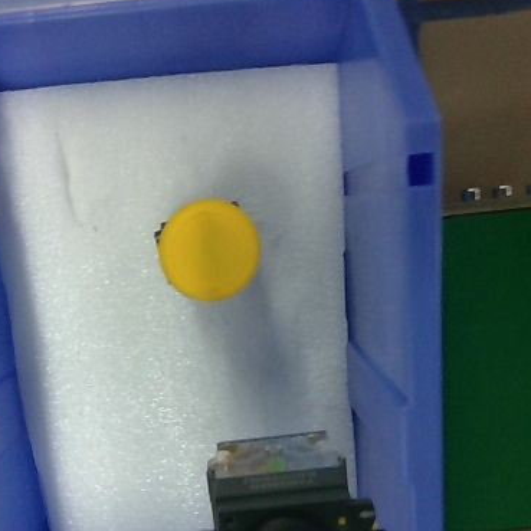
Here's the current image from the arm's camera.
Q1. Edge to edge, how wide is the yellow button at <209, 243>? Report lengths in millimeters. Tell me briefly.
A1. The width across the yellow button at <209, 243> works out to 38 millimeters.

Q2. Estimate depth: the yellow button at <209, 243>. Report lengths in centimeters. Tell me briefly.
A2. In this image, the depth of the yellow button at <209, 243> is roughly 25.0 centimeters.

